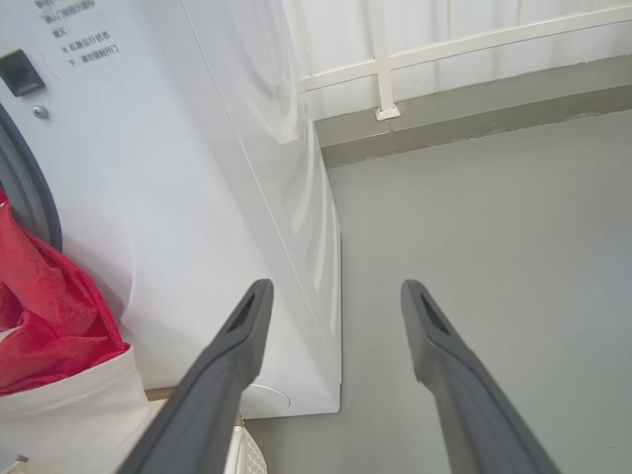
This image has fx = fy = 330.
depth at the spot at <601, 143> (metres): 0.721
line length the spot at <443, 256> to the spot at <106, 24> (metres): 0.579
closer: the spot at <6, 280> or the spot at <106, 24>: spot at <106, 24>
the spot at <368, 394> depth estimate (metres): 0.446
